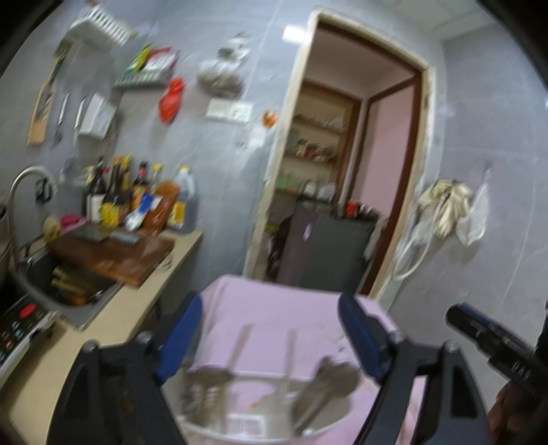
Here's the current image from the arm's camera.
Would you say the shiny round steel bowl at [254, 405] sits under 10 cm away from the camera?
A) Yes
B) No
B
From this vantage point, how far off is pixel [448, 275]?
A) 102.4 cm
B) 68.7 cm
B
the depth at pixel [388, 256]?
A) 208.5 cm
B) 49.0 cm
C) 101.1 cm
C
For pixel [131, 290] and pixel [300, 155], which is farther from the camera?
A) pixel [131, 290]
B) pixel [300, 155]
B
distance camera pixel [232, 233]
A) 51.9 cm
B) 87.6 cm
B
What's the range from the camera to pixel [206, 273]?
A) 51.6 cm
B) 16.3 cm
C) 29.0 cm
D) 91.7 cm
D
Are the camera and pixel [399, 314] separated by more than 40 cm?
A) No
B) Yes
B
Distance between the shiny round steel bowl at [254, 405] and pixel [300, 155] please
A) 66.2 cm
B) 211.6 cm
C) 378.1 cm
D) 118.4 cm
B
